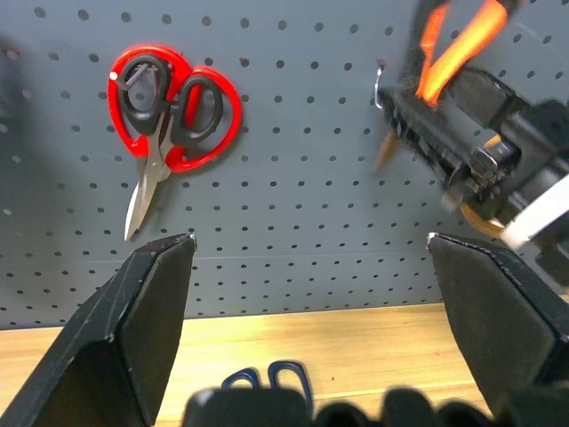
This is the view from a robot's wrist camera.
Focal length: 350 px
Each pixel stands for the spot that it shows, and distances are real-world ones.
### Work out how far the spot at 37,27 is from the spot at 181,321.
Around 21.7 cm

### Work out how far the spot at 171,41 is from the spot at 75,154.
Around 11.2 cm

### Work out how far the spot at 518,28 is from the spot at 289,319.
Around 33.8 cm

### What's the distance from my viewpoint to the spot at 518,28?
Around 24.2 cm

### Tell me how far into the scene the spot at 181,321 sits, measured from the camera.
Around 9.5 cm

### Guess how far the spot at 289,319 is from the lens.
Around 40.2 cm

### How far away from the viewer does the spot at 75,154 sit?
Around 25.6 cm

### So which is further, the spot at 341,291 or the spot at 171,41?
The spot at 341,291

